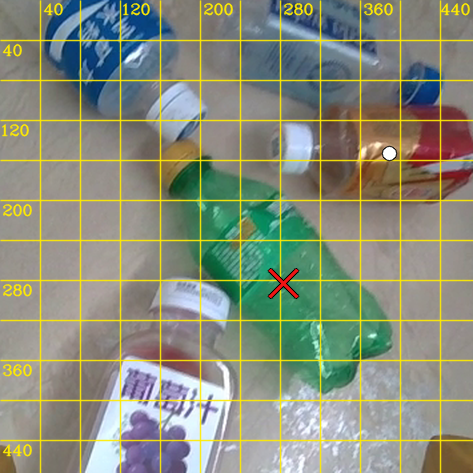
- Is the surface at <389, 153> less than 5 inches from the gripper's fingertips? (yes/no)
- No
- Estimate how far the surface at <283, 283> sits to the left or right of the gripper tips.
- 1.4 inches right.
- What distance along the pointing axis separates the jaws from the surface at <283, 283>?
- Something like 6.5 inches.
